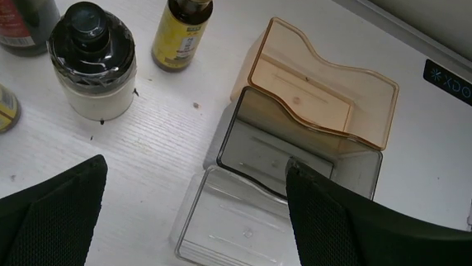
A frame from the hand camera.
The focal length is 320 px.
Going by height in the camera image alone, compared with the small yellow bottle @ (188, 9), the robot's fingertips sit lower.
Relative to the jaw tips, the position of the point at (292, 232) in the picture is lower.
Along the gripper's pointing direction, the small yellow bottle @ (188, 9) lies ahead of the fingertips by 0.141 meters.
